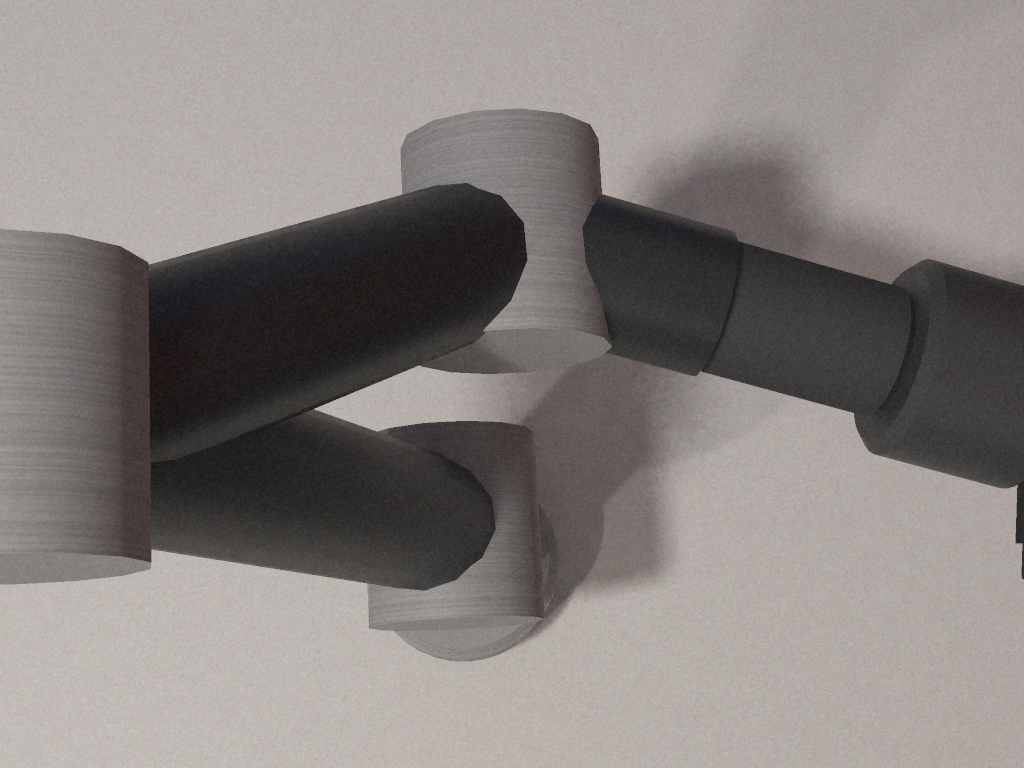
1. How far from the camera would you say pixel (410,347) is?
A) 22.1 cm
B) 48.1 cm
B) 48.1 cm
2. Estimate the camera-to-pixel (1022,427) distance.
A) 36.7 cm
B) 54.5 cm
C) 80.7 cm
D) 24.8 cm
B) 54.5 cm
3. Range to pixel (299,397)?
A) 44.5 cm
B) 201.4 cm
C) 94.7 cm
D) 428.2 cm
A) 44.5 cm
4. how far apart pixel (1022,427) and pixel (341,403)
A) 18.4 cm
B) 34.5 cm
B) 34.5 cm
